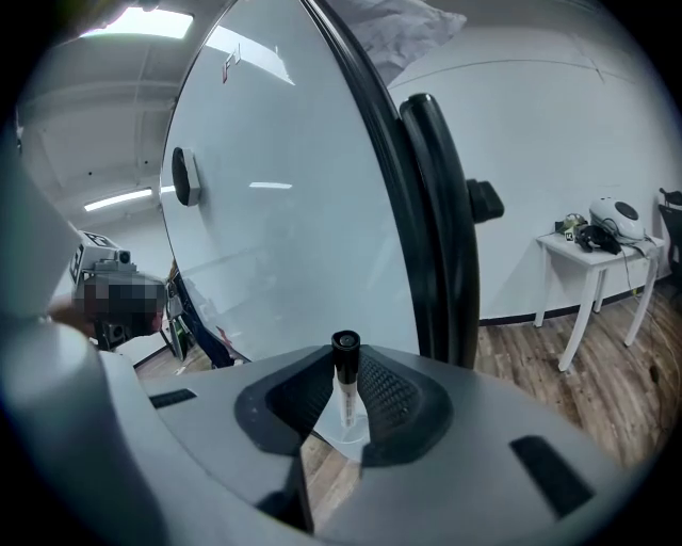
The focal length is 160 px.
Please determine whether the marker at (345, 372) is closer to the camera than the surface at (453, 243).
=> No.
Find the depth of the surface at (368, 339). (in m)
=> 0.141
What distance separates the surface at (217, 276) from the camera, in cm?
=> 28.4
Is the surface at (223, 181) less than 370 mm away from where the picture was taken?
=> Yes.
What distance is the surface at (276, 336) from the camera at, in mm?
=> 231
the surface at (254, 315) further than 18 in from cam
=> No.
